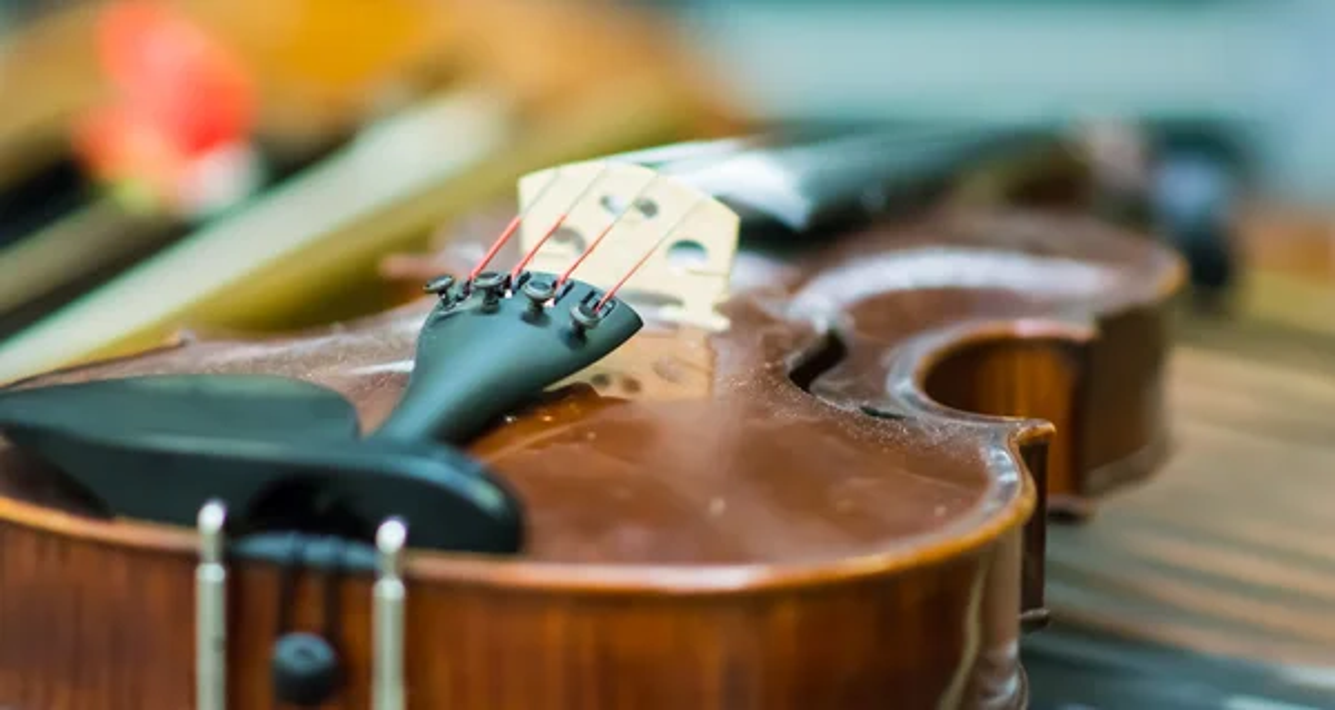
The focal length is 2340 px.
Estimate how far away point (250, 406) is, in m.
0.327
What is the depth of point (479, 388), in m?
0.340
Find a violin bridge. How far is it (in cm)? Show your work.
Pixel: (633, 234)
Opposite edges: (519, 190), (730, 277)
Size in the image = sqrt((730 - 519)^2 + (277 - 190)^2) = 228 px
True size: about 3.9 cm
Distance from the camera = focal length * true size / size in the image = 2340 * 3.9 / 228 = 40.0 cm
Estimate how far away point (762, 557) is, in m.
0.307
